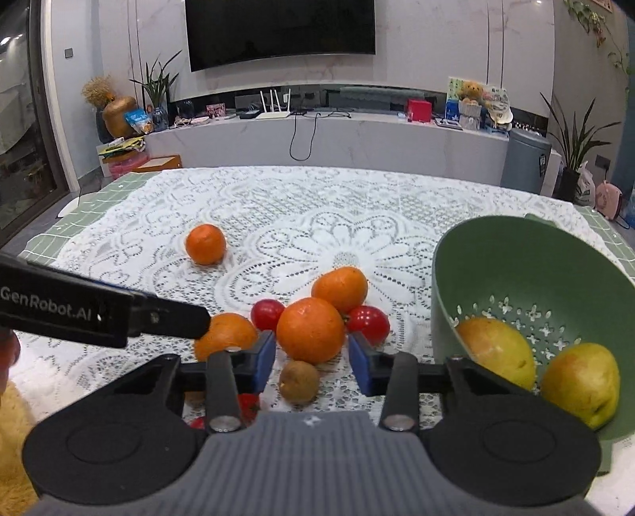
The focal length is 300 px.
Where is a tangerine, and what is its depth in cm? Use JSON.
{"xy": [309, 330], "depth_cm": 18.8}
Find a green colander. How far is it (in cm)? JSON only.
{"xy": [519, 271], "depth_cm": 22.1}
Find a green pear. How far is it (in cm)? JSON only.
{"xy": [497, 346], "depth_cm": 14.0}
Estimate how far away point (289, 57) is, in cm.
151.6
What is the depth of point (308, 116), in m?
1.53
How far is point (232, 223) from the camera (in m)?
0.38
